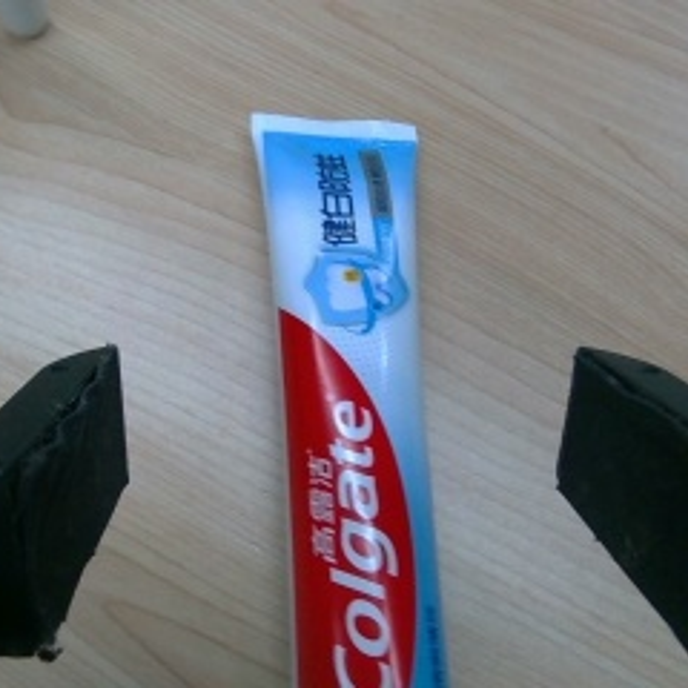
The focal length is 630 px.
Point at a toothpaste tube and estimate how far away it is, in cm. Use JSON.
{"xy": [336, 164], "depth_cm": 20.4}
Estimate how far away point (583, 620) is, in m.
0.175
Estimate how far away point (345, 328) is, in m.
0.172
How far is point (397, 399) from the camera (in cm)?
16.8
